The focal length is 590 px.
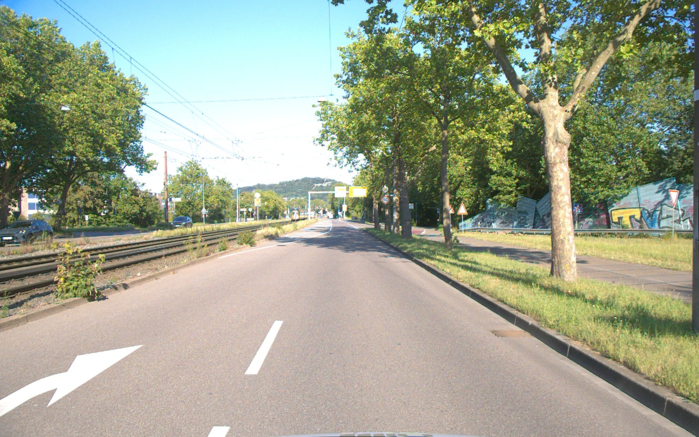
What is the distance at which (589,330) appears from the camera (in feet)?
22.7

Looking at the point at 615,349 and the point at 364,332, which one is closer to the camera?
the point at 615,349

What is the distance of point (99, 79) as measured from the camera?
185 feet

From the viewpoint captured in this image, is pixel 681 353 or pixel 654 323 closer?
pixel 681 353

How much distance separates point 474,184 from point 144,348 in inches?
2609

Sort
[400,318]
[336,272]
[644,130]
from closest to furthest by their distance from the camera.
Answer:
[400,318]
[336,272]
[644,130]

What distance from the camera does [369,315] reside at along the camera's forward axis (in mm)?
9391

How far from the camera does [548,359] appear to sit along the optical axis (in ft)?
21.5

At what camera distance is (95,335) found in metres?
7.50

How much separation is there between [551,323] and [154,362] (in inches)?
195

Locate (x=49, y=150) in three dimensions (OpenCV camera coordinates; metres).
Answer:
(-24.43, -4.93, 47.01)

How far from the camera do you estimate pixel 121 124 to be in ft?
174

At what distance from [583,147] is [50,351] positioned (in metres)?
49.1

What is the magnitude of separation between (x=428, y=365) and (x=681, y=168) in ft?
163

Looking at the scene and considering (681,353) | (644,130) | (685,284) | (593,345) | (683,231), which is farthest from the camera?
(644,130)

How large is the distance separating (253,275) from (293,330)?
7582 millimetres

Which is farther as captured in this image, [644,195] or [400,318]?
[644,195]

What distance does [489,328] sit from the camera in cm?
837

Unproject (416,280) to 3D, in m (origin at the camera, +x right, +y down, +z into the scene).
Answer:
(1.50, 1.54, 14.46)

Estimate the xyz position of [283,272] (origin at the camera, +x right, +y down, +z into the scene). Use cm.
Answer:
(-196, 150, 1595)

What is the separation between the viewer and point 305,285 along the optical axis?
518 inches

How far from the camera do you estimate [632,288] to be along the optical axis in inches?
463

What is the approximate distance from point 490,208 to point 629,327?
59687 mm
